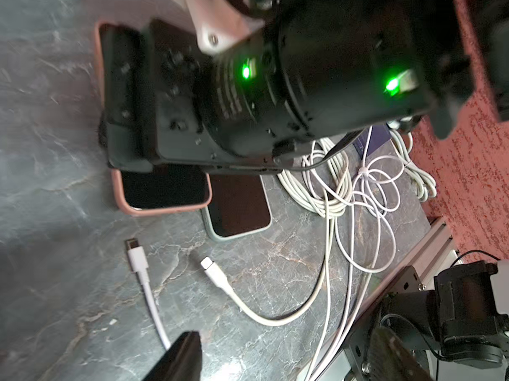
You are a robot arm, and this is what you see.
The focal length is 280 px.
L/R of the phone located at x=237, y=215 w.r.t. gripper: left
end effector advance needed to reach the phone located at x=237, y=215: 175 millimetres
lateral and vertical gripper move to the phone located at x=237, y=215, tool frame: left by 48 millimetres, then down by 66 millimetres
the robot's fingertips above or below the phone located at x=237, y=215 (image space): below
